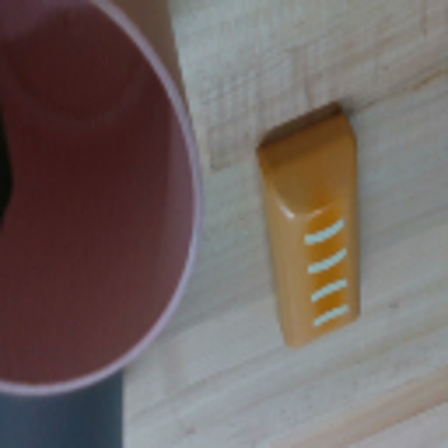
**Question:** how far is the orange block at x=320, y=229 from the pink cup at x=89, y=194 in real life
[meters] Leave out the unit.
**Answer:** 0.110

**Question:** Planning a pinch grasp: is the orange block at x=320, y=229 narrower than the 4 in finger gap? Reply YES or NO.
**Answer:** YES

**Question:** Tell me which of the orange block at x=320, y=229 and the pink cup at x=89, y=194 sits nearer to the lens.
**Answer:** pink cup

